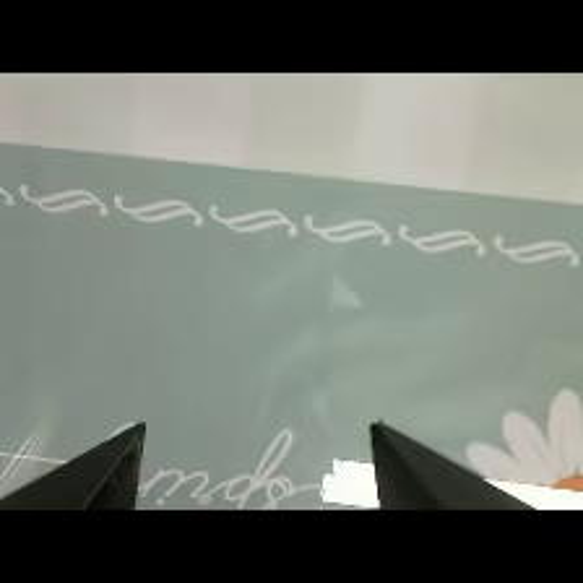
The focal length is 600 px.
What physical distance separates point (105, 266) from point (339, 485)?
0.150m

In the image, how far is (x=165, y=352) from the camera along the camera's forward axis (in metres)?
0.265

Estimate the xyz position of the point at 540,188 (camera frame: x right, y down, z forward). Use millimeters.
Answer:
(115, -54, 239)

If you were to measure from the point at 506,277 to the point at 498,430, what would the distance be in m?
0.073

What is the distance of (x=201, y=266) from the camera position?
0.826 ft

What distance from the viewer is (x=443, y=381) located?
0.877 feet

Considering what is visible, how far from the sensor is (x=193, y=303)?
25.7 centimetres

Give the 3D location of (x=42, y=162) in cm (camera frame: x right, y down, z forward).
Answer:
(-8.4, -6.5, 23.9)

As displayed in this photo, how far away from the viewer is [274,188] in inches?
9.49

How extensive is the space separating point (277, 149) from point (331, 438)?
13.3 centimetres

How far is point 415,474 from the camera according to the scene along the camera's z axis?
0.157m

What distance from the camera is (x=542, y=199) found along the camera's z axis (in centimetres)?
24.1

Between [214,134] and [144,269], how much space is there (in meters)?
0.063

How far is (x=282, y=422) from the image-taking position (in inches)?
10.86

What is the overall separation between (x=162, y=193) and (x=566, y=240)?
166mm

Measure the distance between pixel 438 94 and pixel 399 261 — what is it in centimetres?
6.6

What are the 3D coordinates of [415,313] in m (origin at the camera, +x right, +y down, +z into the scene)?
(0.070, -0.004, 0.257)

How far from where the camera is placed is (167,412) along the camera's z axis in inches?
10.84
